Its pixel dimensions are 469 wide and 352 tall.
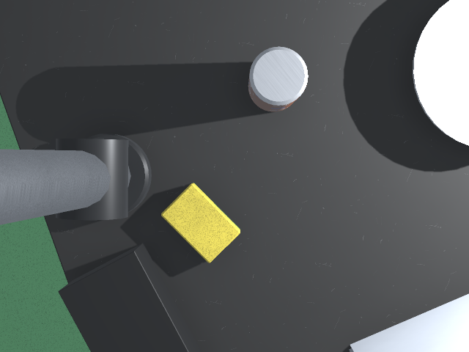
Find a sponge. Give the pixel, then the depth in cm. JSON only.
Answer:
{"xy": [201, 222], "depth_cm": 84.2}

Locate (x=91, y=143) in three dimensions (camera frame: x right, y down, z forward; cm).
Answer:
(-15.4, -3.5, 71.7)

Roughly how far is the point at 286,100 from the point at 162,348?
1.095ft

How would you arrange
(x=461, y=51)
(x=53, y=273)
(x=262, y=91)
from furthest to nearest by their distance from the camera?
1. (x=53, y=273)
2. (x=461, y=51)
3. (x=262, y=91)

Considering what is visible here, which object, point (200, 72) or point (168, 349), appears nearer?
point (168, 349)

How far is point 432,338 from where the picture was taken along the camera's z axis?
77.7 cm

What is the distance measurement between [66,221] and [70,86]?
0.177m

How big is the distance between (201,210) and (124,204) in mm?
124

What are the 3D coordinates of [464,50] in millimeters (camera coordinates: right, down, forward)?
(297, -163, 856)

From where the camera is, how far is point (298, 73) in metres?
0.741

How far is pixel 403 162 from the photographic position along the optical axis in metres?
0.865

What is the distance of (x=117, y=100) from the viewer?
86.6 cm

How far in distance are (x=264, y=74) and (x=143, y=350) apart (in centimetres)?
36.1

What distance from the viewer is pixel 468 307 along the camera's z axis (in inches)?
32.41

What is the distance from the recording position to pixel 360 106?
34.00 inches

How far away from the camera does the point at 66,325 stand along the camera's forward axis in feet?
5.169

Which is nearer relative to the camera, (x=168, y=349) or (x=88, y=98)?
(x=168, y=349)

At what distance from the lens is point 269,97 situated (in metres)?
0.743
